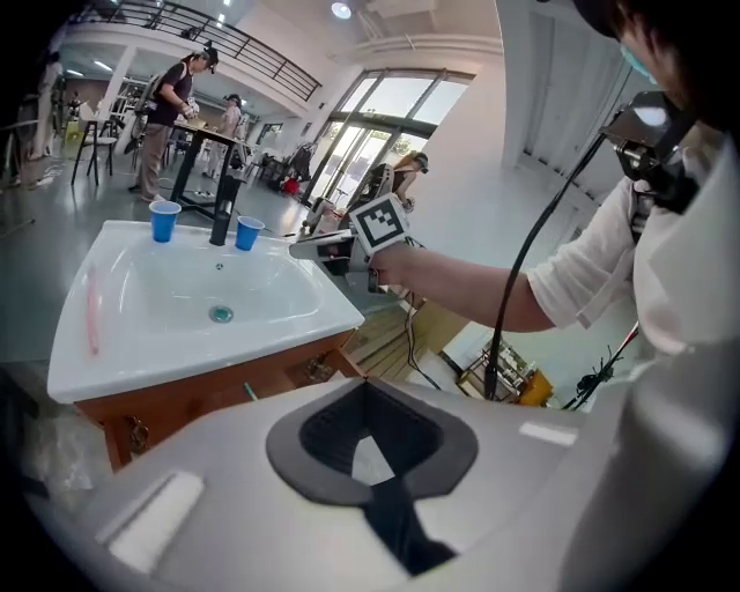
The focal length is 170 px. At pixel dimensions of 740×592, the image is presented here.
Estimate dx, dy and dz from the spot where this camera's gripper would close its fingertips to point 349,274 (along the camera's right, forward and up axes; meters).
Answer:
(-0.036, 0.170, 0.085)

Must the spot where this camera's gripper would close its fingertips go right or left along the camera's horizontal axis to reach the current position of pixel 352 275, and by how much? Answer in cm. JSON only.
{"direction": "left", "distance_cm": 3.2}

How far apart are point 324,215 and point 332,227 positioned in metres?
0.184

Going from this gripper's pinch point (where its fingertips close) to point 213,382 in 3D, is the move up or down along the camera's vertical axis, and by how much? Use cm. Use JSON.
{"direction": "down", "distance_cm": 7.8}

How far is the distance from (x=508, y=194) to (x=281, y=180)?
182.82 inches

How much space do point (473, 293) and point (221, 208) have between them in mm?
501

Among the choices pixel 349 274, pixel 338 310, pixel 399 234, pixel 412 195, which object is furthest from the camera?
pixel 412 195

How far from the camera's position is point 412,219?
228.2 centimetres

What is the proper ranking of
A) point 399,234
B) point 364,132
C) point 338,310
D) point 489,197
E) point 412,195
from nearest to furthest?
point 399,234 → point 338,310 → point 489,197 → point 412,195 → point 364,132

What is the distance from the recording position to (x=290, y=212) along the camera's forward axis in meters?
2.831

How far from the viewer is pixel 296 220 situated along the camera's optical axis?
2.655 meters

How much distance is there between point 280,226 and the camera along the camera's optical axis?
2.105 meters

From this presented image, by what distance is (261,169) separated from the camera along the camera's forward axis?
3.637 meters

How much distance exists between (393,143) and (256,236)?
3669 millimetres

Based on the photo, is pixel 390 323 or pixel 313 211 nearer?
pixel 390 323

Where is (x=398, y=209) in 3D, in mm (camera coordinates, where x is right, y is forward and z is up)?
(42, 219, 113)

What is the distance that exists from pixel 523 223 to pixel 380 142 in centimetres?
299.3

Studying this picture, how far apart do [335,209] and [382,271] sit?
7.242 ft

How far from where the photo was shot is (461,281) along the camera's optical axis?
0.245m

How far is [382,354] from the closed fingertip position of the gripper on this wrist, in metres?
1.464

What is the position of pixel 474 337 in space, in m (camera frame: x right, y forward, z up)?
(1.407, 2.037, -0.565)

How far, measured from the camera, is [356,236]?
243 millimetres

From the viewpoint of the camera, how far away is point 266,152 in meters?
3.614

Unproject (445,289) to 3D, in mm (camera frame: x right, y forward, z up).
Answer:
(122, 257, 7)

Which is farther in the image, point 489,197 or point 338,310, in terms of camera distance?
point 489,197

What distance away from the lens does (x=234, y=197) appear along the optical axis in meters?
0.320

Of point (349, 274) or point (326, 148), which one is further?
point (326, 148)
